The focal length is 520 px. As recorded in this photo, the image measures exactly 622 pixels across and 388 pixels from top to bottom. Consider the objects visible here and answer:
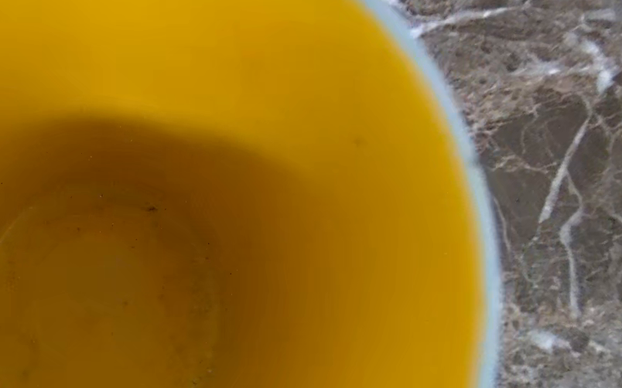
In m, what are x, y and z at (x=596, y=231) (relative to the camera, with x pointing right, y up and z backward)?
(0.098, -0.016, -0.236)

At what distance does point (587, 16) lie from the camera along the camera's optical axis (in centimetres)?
25.6

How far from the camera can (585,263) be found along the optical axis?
23.1 centimetres

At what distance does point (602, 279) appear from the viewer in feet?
0.761

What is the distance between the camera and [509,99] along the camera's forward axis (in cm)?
23.3

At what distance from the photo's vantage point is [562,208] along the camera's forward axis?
9.12 inches

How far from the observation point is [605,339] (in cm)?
22.7

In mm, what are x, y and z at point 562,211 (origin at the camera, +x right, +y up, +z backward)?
(86, -9, -231)

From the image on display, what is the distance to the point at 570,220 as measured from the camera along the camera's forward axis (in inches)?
9.14

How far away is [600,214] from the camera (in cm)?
23.8

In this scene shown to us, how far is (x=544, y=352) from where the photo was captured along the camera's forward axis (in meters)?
0.215
